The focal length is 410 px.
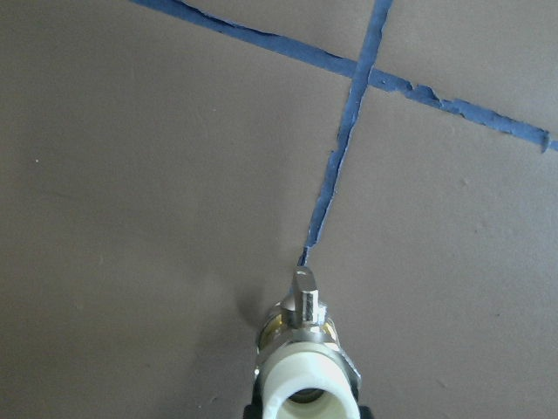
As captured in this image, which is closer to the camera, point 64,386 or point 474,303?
point 64,386

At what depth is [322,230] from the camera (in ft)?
0.781

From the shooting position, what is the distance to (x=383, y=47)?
23.5cm

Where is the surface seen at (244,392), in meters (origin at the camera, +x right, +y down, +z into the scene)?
(-0.020, 0.106, 0.238)

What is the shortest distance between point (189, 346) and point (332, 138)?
5.71 inches

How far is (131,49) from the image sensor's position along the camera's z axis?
0.714ft

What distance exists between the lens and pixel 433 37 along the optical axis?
23.9cm

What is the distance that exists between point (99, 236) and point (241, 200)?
80mm

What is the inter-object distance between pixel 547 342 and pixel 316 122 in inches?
8.18

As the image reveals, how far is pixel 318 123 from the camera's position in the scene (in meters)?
0.233

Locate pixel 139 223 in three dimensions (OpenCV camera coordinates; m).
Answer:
(-0.078, 0.006, 0.224)

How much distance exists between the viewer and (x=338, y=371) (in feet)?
0.522

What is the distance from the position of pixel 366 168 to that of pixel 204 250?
106 mm

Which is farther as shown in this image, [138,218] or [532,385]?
[532,385]

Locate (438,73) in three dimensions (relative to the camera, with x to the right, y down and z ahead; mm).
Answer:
(94, -82, 241)

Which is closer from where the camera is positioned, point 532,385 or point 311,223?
point 311,223

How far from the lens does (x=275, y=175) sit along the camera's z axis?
0.762 feet

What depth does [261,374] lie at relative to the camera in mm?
167

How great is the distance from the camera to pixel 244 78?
226 mm

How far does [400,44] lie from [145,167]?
0.163 metres

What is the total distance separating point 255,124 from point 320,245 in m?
0.079
